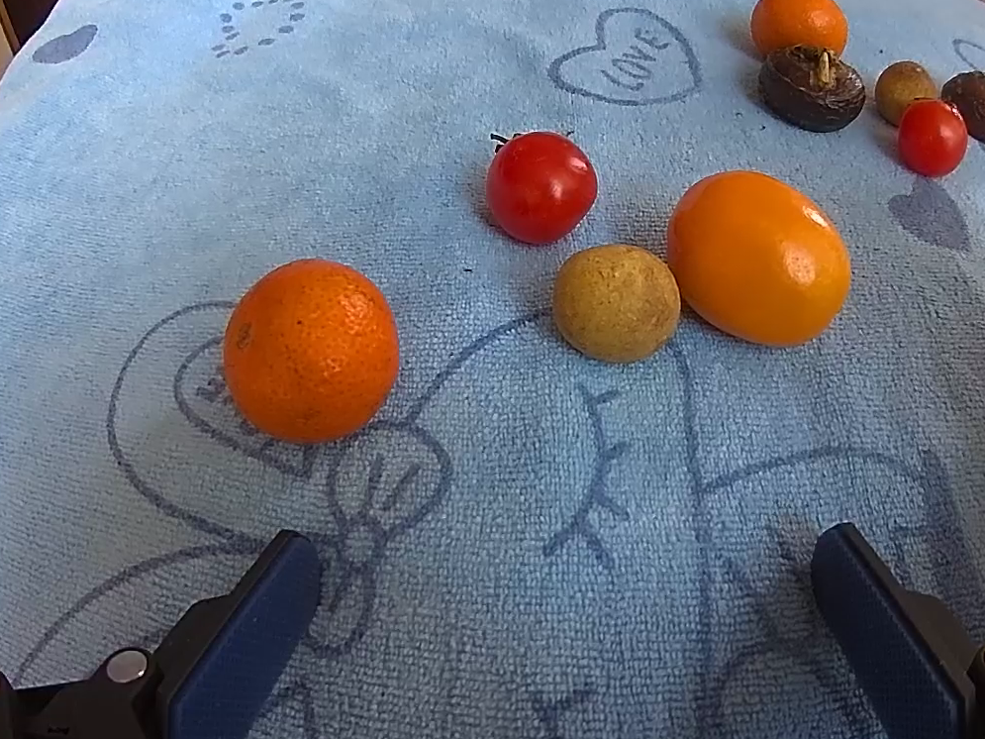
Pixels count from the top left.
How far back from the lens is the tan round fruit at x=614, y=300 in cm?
About 12.1 cm.
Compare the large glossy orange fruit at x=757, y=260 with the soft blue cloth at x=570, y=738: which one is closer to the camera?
The soft blue cloth.
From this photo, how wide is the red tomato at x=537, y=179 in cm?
I'd estimate 2.8 cm.
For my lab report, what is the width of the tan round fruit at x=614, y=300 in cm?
I'd put it at 2.6 cm.
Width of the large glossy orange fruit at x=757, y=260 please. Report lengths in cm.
About 4.3 cm.
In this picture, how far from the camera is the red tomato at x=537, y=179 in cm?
About 14.5 cm.
